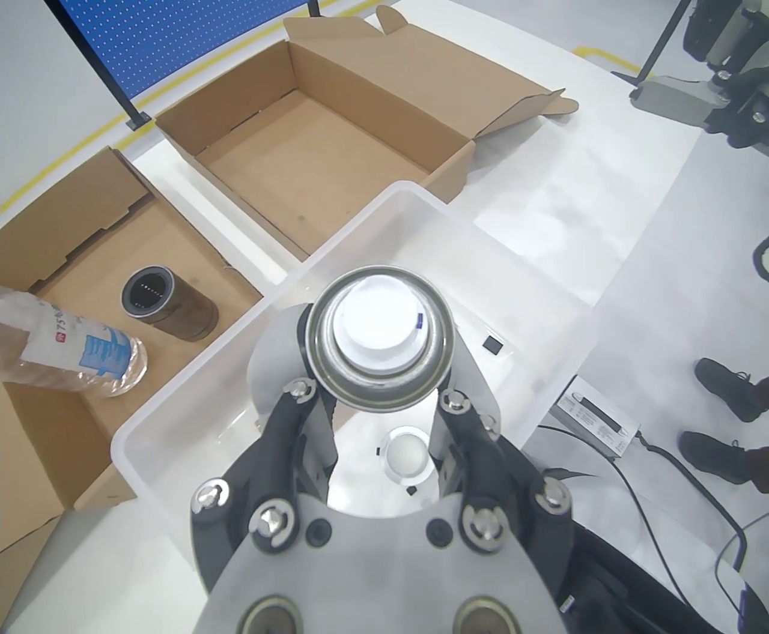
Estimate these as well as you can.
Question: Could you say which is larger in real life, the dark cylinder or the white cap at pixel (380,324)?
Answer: dark cylinder

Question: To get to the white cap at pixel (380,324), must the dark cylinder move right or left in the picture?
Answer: right

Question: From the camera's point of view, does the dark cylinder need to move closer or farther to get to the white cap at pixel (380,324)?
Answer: closer

